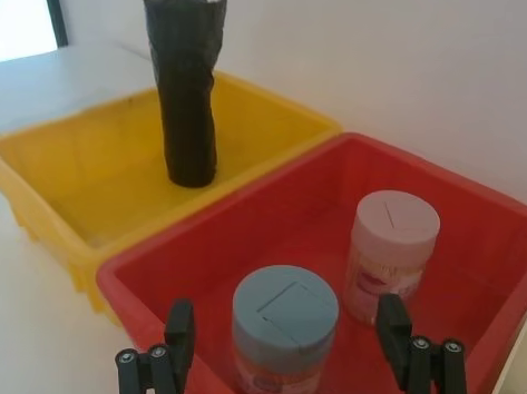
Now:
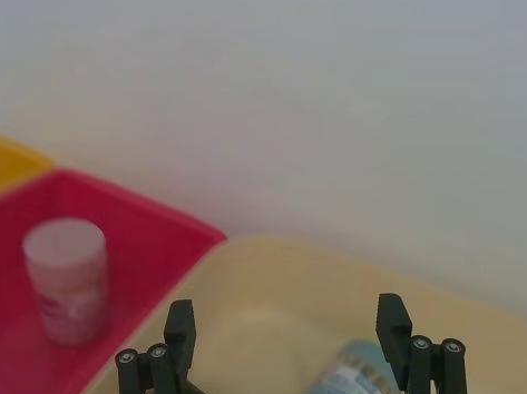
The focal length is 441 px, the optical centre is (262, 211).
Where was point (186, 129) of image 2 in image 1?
[509, 137]
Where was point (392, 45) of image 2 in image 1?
out of view
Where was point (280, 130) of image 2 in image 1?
out of view
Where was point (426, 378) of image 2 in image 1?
on the gripper
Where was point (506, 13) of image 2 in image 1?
out of view
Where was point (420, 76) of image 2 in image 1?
out of view
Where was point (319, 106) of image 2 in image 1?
out of view
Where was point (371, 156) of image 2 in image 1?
out of view
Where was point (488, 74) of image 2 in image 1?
out of view
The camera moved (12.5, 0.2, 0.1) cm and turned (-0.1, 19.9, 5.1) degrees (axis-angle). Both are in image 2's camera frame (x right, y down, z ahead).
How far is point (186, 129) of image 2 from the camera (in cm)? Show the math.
In image 1: (509, 137)
Lens distortion: small
With the camera's turn undone = (509, 137) rotated by (0.1, -19.9, -5.1) degrees = (328, 132)
Shift in x = 328 - 186 = 142 px
Pixels from centre = 328 - 262 = 66 px
Depth = (focal length × move right - pixels from centre × move ahead) / shift = (441 × 12.5 - 66 × 0.1) / 142 = (5512.5 - 6.6) / 142 = 5505.9 / 142 = 38.8 cm
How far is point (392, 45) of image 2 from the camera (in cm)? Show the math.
In image 1: out of view, so can't triangulate
Depth by eye ≈ 28.2 cm
